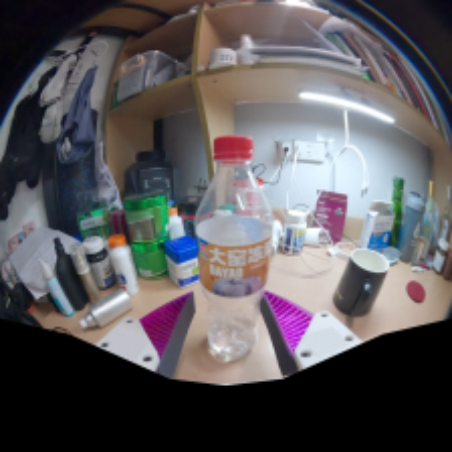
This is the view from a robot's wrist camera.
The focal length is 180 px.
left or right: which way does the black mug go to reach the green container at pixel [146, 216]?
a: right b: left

b

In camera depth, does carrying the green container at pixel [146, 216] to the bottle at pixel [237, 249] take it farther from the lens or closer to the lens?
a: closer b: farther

a

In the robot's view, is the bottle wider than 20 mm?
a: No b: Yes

b

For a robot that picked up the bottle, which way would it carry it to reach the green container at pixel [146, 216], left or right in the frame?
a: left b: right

a

